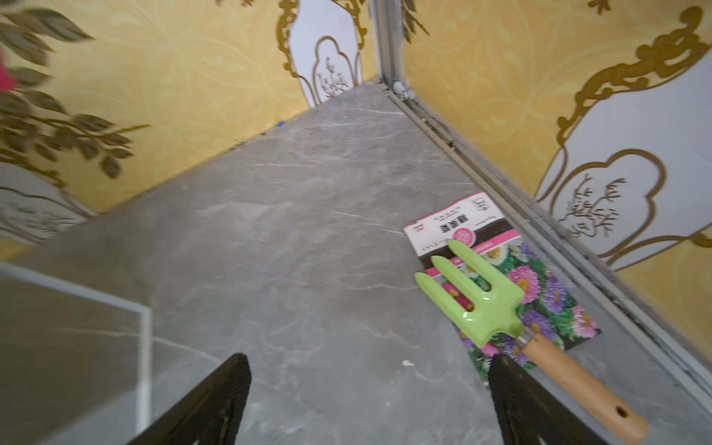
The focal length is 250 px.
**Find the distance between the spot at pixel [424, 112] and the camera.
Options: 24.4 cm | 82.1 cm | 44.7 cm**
44.7 cm

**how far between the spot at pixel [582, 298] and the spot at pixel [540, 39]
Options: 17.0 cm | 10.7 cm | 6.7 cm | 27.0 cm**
27.0 cm

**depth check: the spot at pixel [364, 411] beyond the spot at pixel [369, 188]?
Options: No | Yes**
No

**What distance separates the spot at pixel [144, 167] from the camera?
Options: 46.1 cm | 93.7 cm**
46.1 cm

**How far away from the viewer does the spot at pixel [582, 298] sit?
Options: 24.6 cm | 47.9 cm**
24.6 cm

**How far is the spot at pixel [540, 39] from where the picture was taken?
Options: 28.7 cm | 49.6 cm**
28.7 cm

